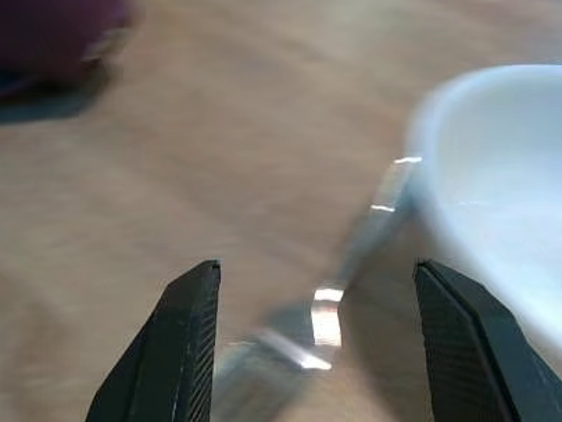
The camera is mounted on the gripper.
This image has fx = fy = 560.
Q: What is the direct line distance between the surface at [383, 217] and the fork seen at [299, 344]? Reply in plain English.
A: It comes to 6.6 centimetres.
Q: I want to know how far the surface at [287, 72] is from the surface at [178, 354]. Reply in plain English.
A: It comes to 21.7 centimetres.
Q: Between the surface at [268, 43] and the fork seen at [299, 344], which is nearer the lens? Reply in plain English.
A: The fork seen at [299, 344] is closer.
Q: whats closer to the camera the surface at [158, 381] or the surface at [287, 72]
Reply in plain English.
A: The surface at [158, 381], by the look of it.
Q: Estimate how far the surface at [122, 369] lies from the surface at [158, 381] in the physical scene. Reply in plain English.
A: Approximately 0.6 centimetres.
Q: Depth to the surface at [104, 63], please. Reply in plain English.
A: Somewhere near 25.5 centimetres.
